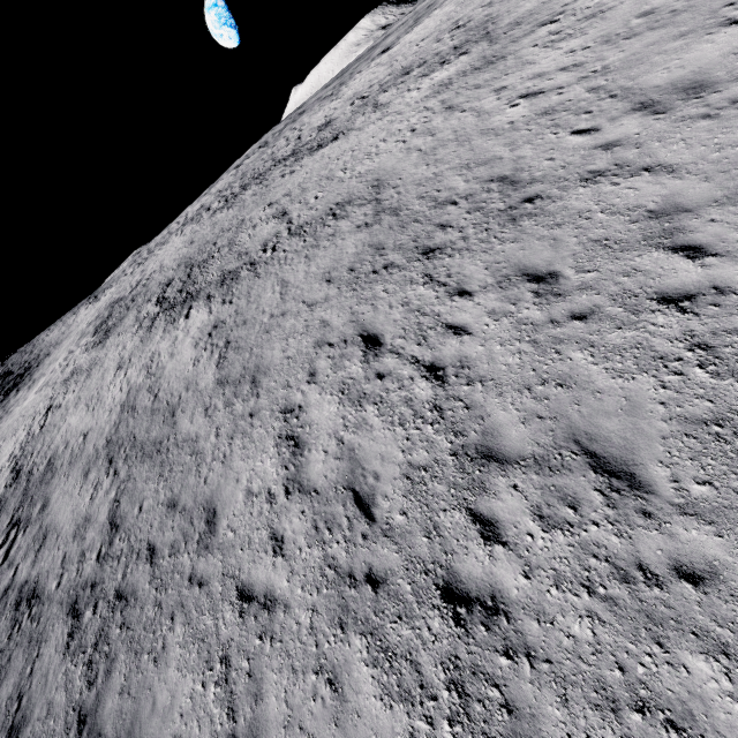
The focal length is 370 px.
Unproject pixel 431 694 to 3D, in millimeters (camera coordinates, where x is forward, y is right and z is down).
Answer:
(4770, 812, 4211)

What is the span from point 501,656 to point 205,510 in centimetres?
717

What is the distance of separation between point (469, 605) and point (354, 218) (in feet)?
43.4

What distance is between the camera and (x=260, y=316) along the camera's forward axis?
13.9m

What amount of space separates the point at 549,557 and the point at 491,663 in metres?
1.50

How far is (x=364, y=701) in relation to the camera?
5090 mm

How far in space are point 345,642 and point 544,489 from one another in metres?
3.83

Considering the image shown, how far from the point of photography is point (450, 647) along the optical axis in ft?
16.3

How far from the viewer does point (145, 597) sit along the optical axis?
8.30 meters

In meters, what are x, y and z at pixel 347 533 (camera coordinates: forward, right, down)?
(6.70, -0.39, 2.98)

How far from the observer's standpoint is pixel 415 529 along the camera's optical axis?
20.1 ft

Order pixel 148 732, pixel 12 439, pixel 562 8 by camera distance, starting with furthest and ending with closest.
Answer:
pixel 12 439 → pixel 562 8 → pixel 148 732

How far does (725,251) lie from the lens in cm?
602

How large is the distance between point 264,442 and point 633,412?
7.75m

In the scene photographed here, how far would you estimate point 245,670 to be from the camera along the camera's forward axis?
20.3ft

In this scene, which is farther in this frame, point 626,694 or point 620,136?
point 620,136

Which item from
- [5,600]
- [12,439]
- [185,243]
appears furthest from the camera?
[185,243]

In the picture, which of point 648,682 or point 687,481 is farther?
point 687,481

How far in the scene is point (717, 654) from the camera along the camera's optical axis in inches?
149

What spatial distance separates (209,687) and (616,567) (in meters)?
6.76

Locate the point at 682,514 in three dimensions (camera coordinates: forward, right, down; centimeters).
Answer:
(454, 385, 179)

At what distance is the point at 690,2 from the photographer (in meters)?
9.98
